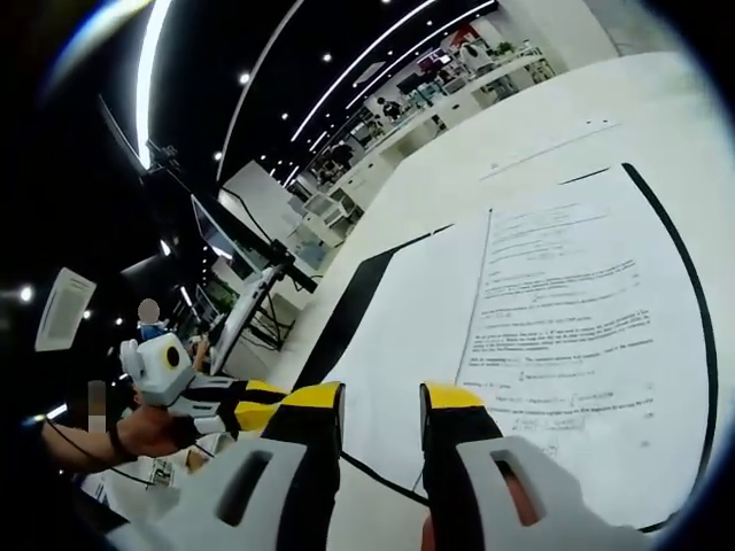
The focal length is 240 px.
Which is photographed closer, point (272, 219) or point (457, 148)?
point (457, 148)

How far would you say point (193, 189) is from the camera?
38.3 centimetres

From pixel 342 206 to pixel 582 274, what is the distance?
3.154 metres

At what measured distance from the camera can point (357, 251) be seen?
570 millimetres

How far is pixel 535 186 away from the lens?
0.239 meters

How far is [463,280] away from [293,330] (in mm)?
440

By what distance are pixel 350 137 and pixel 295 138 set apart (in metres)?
1.348

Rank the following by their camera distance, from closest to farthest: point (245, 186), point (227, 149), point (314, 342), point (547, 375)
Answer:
point (547, 375)
point (314, 342)
point (227, 149)
point (245, 186)

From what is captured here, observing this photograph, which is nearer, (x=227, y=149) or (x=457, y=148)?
(x=457, y=148)

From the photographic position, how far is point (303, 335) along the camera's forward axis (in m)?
0.473

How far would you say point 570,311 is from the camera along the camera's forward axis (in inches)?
4.85

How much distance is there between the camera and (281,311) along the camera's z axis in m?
1.835

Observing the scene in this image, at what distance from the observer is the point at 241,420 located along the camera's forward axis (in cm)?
18.4

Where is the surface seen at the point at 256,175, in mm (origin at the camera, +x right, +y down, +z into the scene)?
(-2450, -2171, 4209)

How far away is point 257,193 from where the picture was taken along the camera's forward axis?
4118 mm

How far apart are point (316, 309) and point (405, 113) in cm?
537.4

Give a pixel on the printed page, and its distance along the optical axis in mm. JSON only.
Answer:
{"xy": [574, 323], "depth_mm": 116}

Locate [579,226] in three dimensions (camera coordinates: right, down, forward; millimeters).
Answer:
(175, -47, 151)
